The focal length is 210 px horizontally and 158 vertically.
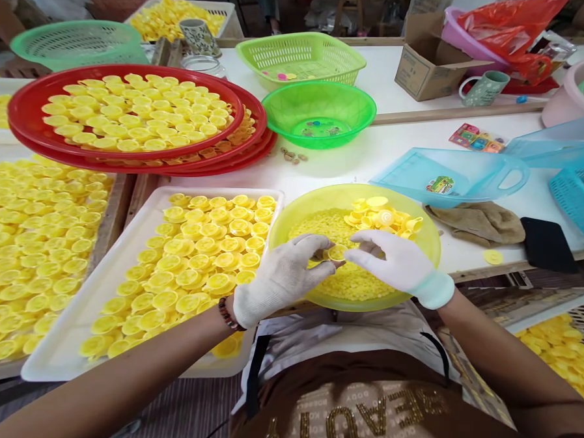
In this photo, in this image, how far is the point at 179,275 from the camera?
39.5 cm

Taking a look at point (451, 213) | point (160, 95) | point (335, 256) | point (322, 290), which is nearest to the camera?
point (335, 256)

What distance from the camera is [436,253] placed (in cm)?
30.8

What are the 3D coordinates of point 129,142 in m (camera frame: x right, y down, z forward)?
(-0.268, -0.176, 0.442)

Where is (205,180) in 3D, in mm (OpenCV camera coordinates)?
(-199, -123, 575)

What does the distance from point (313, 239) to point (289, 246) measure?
0.03 meters

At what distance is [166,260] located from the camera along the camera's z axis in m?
0.41

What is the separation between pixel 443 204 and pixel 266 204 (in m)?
0.39

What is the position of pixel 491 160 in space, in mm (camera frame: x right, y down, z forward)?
(482, -192, 419)

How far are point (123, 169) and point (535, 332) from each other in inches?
45.79

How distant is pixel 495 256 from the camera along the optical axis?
0.36 metres

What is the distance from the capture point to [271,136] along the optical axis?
54.1 cm

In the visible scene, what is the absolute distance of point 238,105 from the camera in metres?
0.49

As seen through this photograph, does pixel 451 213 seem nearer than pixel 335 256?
No

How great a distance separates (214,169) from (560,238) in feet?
2.52

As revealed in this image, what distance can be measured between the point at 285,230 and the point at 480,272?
0.38 metres

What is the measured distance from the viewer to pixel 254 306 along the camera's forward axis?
25.1 cm

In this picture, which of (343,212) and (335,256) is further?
(343,212)

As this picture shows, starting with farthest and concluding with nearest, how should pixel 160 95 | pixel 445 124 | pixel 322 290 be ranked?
pixel 445 124 > pixel 160 95 > pixel 322 290

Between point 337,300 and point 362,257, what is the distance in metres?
0.11

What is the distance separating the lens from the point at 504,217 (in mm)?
383

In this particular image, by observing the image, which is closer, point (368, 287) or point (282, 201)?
point (368, 287)

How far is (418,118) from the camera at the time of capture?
0.57m
